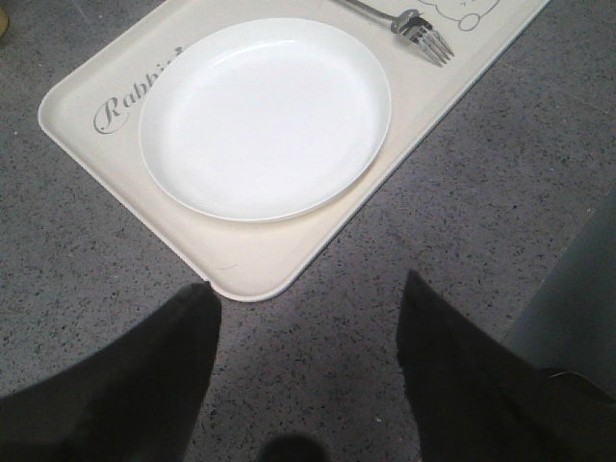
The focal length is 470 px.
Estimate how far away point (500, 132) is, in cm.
33.4
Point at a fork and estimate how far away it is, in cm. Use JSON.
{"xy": [409, 24], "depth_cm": 37.5}
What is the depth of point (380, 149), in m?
0.34
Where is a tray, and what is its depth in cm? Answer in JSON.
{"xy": [248, 260], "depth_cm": 30.9}
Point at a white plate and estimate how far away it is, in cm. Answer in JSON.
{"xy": [266, 119], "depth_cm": 36.0}
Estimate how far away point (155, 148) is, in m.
0.35
